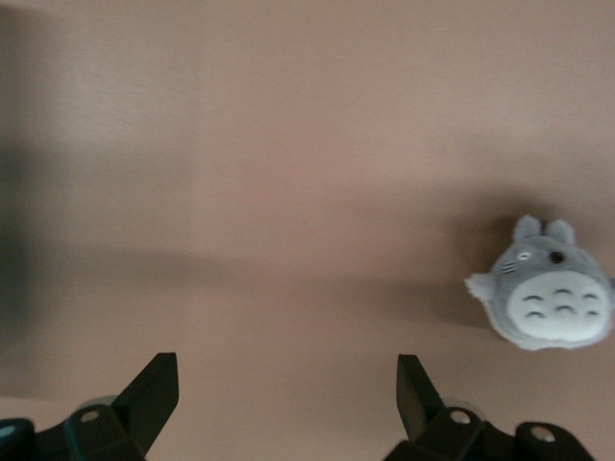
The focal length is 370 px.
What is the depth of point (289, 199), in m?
0.315
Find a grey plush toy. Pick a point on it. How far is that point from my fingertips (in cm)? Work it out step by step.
Where the fingertips would meet: at (287, 375), depth ≈ 16.4 cm
Grey plush toy: at (548, 298), depth ≈ 28.3 cm
Forward = object depth - fingertip depth = 28.3 - 16.4 = 11.9 cm
Right of the fingertips ≈ 19.3 cm
Down from the fingertips ≈ -1.3 cm
Straight-line distance = √(forward² + right² + down²) = √(11.9² + 19.3² + (-1.3)²) = 22.7 cm
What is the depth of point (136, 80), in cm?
28.9
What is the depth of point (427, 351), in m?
0.354
